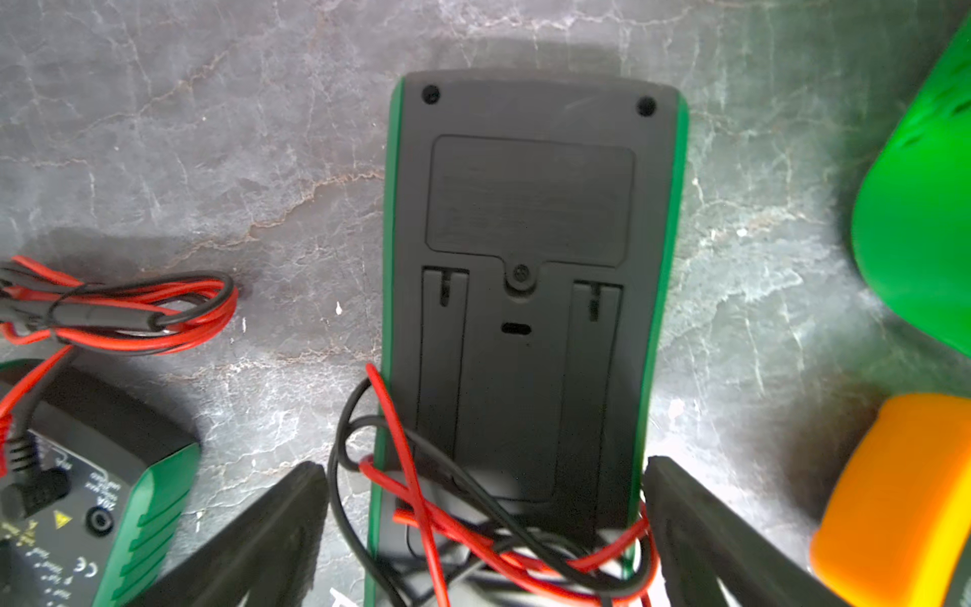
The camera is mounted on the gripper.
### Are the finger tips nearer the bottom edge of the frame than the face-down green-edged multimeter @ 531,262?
yes

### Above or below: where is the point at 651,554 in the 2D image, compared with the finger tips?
below

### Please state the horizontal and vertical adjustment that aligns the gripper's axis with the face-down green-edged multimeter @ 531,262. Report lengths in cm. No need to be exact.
1 to the right, 5 up

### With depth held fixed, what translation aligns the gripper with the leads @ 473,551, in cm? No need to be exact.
0 to the left, 1 down

